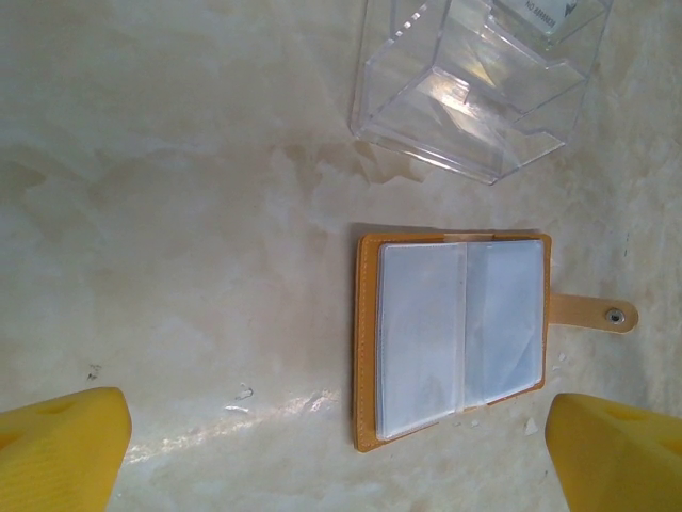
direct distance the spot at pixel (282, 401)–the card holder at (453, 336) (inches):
3.9
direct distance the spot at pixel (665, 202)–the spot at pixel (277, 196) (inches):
15.9
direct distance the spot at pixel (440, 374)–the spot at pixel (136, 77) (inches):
7.6
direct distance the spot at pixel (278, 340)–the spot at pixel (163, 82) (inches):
4.3
